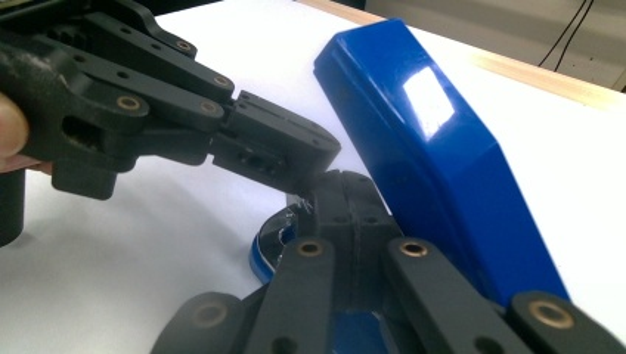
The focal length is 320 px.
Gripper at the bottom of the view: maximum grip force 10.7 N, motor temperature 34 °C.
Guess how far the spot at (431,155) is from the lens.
7.2 cm
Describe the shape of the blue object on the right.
It is a long, angular block shape with flat faces and beveled edges.
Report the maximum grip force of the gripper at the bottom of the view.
10.7 N
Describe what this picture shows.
Two dark robotic grippers with brass-coloured joints meet near a glossy blue object above a white surface, with part of a hand visible at the left edge.
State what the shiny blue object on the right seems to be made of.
It seems to be made of glossy plastic.
